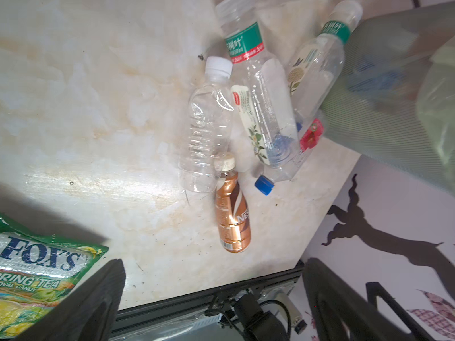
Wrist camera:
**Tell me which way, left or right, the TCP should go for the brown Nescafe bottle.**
Right

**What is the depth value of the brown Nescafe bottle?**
11.8 inches

